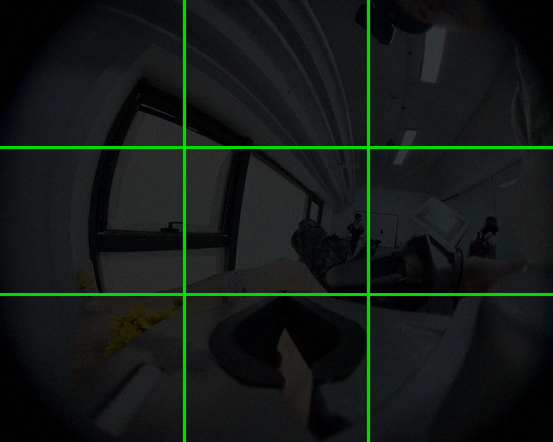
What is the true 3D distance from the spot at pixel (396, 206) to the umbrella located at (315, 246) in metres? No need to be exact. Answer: ~4.0m
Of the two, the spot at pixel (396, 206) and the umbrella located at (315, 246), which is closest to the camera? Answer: The umbrella located at (315, 246)
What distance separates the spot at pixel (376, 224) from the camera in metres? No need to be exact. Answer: ~2.9m
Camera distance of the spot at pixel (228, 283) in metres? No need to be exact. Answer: ~0.4m
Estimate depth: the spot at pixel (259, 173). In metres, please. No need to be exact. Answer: ~1.3m
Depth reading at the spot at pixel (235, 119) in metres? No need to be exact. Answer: ~0.8m
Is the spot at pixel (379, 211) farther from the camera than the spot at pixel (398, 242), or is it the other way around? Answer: The spot at pixel (379, 211)
